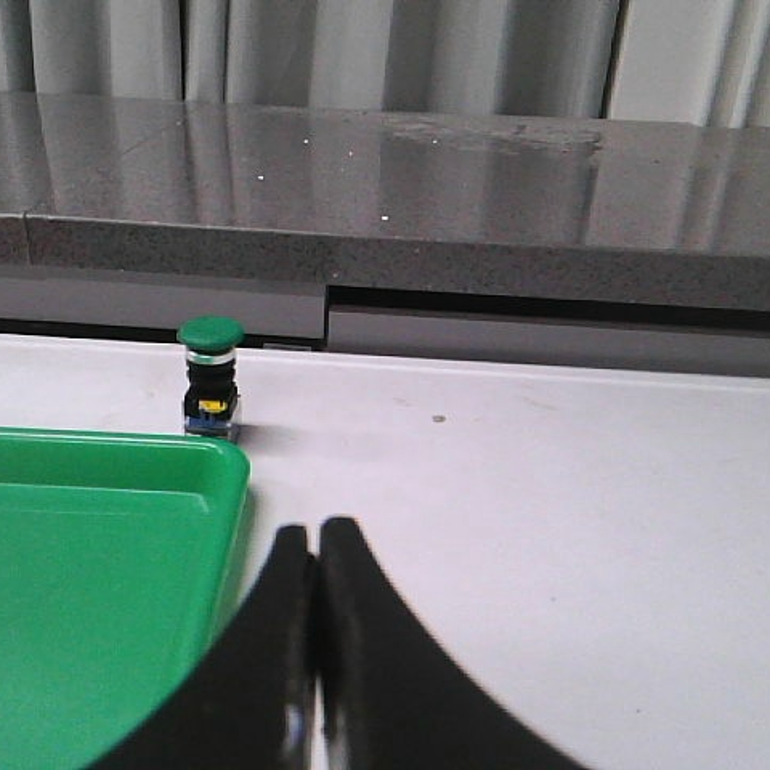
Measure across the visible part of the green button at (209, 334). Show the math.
Real span ≈ 3.7 cm
Opposite edges: (178, 334), (243, 334)
Span in the image = 243 − 178 = 65 px
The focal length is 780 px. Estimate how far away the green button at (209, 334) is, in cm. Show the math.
Depth = focal length × real span / span in the image = 780 × 3.7 / 65 = 44.4 cm
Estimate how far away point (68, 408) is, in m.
0.532
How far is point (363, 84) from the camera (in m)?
1.092
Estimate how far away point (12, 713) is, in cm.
31.6
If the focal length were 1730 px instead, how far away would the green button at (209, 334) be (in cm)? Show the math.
Depth = focal length × real span / span in the image = 1730 × 3.7 / 65 = 98.5 cm
